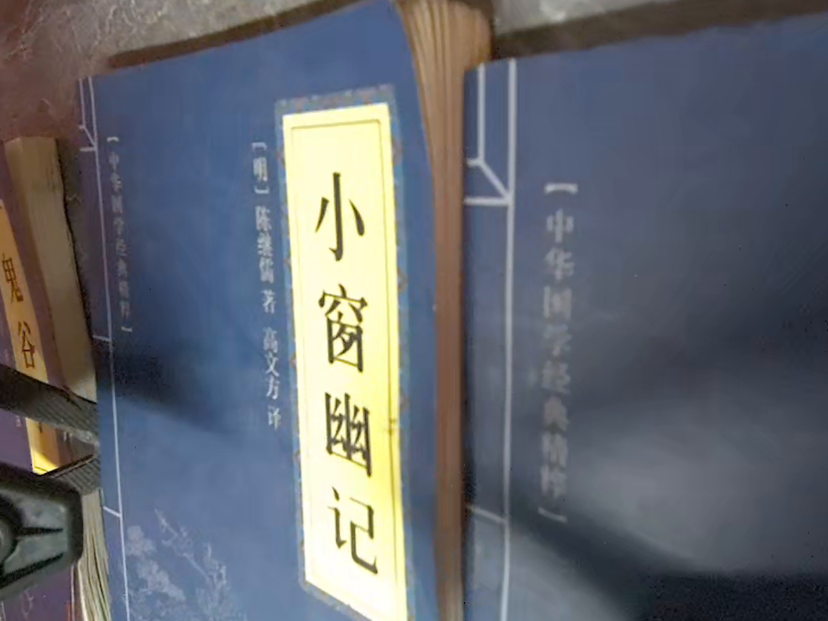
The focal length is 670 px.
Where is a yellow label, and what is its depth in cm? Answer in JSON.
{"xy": [337, 144], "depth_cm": 11.6}
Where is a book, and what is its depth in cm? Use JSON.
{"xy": [272, 152], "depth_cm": 12.9}
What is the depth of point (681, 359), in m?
0.086
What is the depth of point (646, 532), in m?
0.092
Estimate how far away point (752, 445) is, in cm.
8.2
